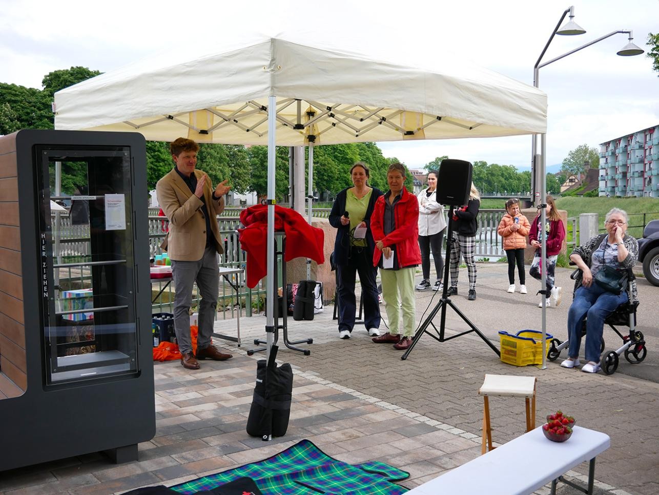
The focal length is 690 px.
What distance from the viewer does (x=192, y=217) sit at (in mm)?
6766

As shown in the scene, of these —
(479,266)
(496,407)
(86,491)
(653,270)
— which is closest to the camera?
(86,491)

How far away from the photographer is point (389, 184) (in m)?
7.64

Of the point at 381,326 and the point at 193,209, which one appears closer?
the point at 193,209

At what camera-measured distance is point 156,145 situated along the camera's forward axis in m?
48.8

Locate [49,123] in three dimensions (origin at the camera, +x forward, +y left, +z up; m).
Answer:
(47.84, 19.25, 8.52)

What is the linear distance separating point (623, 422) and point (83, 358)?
4060 millimetres

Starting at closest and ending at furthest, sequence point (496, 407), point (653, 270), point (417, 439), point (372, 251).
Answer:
point (417, 439) < point (496, 407) < point (372, 251) < point (653, 270)

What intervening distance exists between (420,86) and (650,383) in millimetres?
3671

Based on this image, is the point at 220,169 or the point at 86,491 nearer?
the point at 86,491

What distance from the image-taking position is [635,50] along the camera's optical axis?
711 inches

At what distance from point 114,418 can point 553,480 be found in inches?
105

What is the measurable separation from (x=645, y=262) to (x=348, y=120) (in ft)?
25.0

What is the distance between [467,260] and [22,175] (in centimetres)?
867

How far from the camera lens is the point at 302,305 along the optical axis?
30.9 ft

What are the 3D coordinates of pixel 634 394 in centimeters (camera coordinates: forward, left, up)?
(626, -275, -133)

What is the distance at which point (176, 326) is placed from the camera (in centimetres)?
697

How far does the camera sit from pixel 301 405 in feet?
19.0

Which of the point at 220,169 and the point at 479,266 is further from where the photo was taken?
the point at 220,169

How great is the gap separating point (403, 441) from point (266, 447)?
960 millimetres

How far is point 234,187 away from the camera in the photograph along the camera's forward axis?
63.2 meters

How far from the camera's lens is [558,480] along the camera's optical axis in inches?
166

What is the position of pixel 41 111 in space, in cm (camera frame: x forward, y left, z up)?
(4753, 1972, 931)
